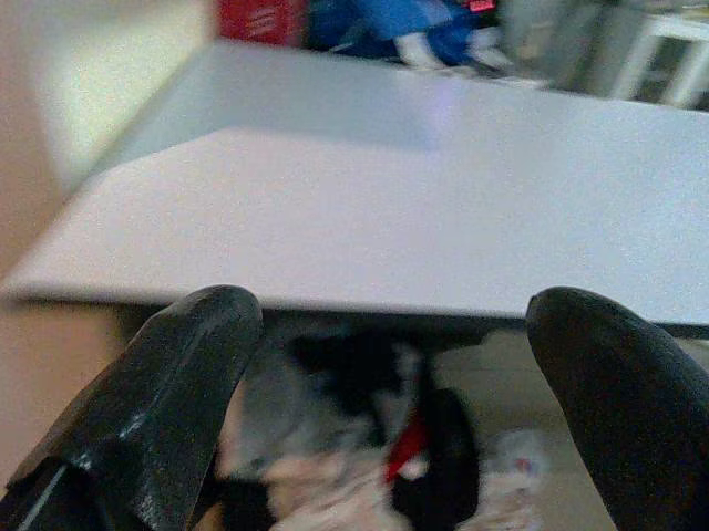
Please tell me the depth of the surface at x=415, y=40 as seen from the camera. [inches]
35.3 inches, roughly.
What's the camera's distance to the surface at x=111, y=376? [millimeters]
It's about 64 millimeters away.
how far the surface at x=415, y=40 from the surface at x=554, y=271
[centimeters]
Straight line: 73.5 centimeters.
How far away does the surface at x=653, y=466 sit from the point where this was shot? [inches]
Roughly 2.6 inches.
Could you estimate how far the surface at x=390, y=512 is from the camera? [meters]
Roughly 0.660 meters.
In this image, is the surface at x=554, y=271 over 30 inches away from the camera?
No.
